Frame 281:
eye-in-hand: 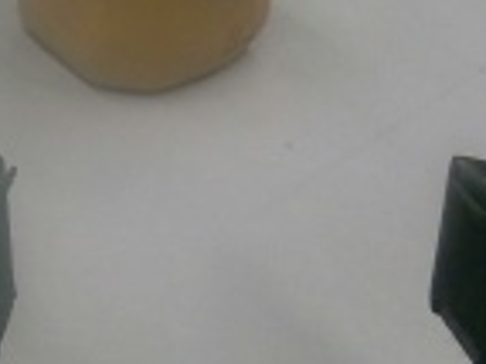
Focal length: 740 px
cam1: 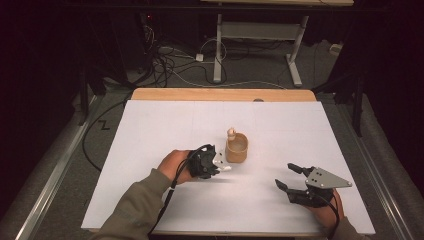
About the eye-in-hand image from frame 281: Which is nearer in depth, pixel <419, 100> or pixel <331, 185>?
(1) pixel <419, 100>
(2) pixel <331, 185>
2
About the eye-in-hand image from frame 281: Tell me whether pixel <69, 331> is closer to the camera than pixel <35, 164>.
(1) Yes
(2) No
1
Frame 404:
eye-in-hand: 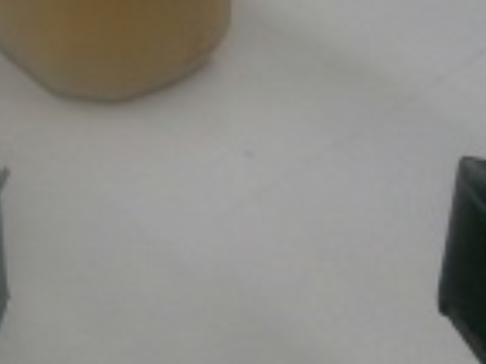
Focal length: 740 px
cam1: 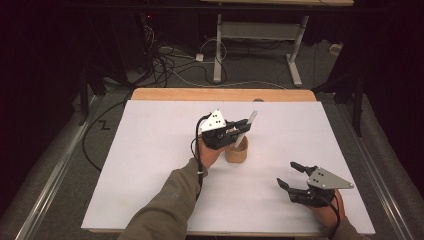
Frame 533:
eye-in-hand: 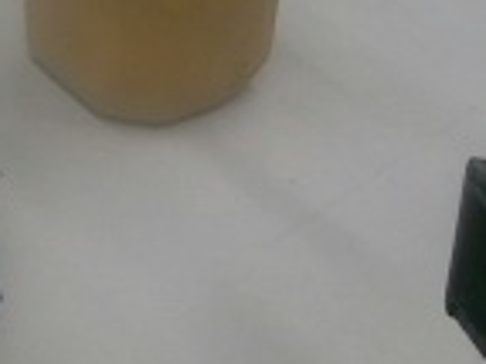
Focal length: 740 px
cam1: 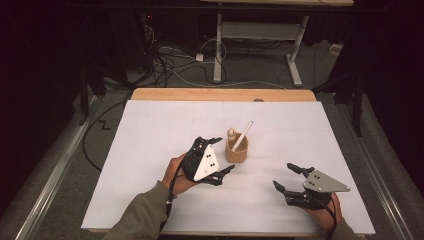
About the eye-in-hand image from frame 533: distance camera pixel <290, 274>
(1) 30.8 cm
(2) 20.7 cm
2
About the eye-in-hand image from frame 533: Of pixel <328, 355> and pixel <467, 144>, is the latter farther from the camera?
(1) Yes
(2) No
1
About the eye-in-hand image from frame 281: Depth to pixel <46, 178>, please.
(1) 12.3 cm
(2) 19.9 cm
2
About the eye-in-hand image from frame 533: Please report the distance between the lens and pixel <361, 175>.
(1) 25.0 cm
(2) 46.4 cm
1
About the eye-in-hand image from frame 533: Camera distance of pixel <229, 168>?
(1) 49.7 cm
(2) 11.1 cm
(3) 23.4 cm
3
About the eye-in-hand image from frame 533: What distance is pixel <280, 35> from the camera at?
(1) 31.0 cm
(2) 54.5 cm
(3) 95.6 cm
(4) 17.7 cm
1
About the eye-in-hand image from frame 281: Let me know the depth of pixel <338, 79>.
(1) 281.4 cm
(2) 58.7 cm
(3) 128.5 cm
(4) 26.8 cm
4
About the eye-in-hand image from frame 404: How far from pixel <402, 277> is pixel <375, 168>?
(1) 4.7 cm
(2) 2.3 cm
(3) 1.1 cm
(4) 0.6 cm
1
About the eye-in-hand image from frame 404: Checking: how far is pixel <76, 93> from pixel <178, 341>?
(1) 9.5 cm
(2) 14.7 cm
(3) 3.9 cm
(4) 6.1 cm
1
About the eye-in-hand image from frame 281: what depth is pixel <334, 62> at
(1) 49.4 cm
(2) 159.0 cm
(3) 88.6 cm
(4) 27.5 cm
4
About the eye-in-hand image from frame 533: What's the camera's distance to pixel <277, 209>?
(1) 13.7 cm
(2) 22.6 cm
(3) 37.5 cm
2
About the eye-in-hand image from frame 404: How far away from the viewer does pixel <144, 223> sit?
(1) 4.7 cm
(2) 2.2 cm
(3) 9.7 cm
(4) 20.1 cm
4
